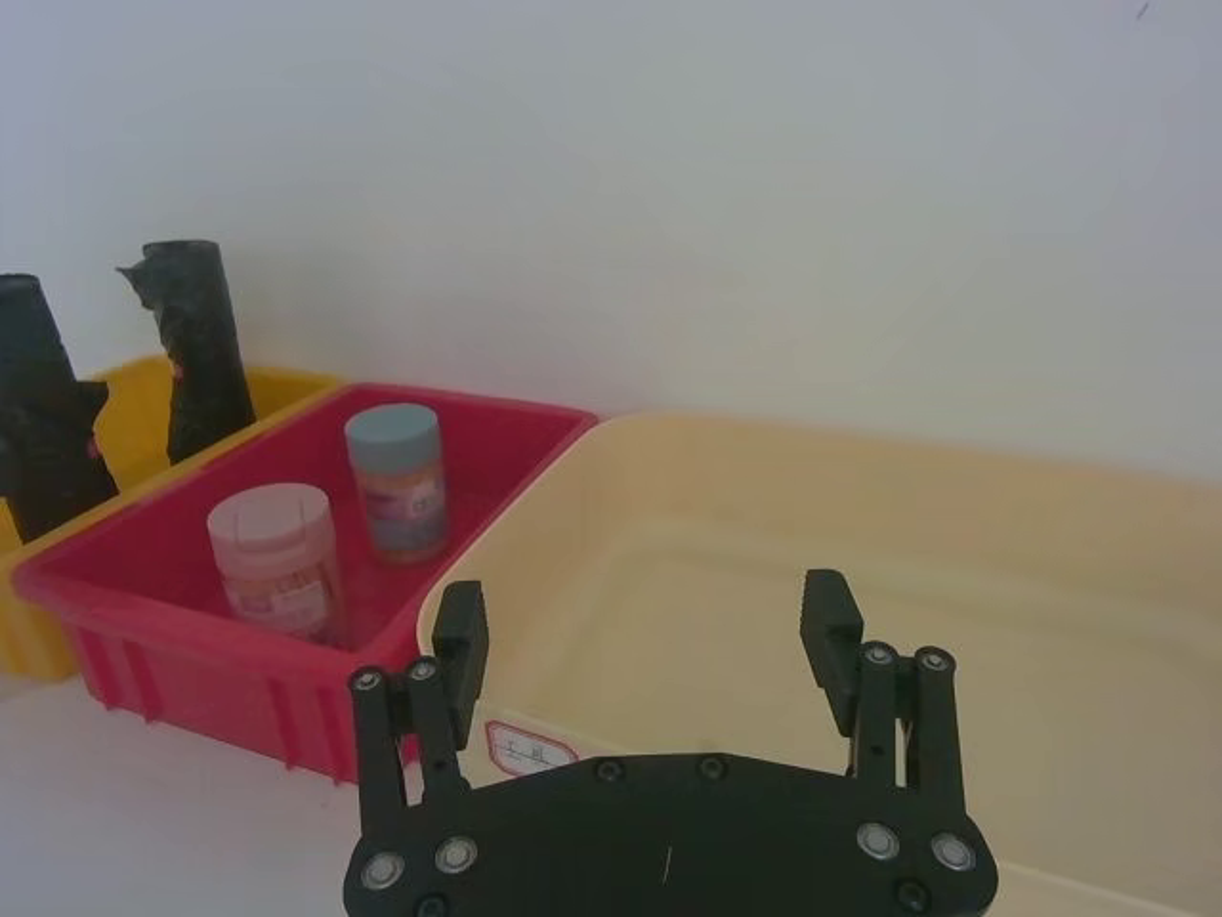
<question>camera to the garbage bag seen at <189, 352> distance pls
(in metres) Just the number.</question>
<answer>0.450</answer>
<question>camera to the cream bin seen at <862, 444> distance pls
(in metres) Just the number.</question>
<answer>0.400</answer>
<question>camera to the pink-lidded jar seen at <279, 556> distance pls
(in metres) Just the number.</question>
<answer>0.311</answer>
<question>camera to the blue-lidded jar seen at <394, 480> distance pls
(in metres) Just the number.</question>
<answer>0.398</answer>
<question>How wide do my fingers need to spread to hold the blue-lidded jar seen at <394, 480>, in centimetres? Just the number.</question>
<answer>4.7</answer>
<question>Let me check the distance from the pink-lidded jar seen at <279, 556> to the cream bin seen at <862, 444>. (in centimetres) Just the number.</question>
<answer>29.0</answer>
